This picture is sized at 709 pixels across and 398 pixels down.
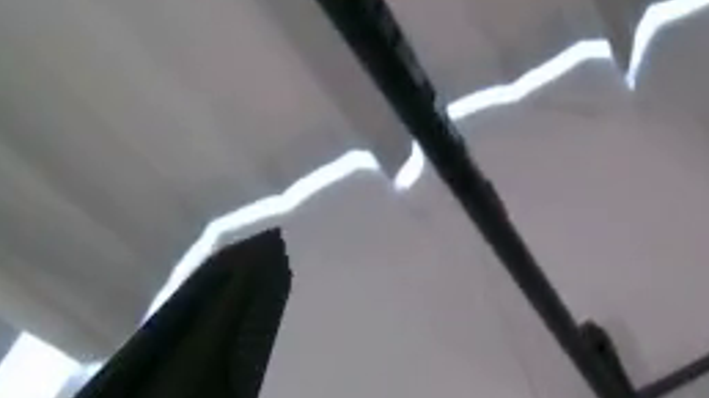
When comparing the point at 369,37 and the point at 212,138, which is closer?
the point at 369,37

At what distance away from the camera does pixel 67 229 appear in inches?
58.73

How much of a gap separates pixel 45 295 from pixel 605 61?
0.939 m

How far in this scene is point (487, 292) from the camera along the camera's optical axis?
4.193ft

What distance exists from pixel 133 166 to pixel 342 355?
45.3 cm

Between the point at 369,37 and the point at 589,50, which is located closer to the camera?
the point at 369,37

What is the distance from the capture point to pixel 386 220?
145.9 centimetres

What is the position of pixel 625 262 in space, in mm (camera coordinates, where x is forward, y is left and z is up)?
(1199, -374, -86)

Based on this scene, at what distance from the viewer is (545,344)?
1.175 meters

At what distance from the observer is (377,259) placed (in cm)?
141.5

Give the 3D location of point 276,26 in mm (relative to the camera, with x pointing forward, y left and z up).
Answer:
(1370, 102, 246)

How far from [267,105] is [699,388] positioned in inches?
31.63

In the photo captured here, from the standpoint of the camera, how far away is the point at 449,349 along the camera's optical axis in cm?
124.6

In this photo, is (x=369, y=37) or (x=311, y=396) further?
(x=311, y=396)

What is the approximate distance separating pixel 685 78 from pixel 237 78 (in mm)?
686

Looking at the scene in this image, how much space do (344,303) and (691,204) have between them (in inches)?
21.21

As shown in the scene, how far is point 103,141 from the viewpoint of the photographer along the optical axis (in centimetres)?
144.4

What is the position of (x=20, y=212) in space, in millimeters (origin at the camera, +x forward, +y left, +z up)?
(1414, 462, -25)

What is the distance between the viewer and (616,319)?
3.771 ft

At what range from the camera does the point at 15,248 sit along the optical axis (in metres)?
1.409

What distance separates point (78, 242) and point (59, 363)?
20.5 cm
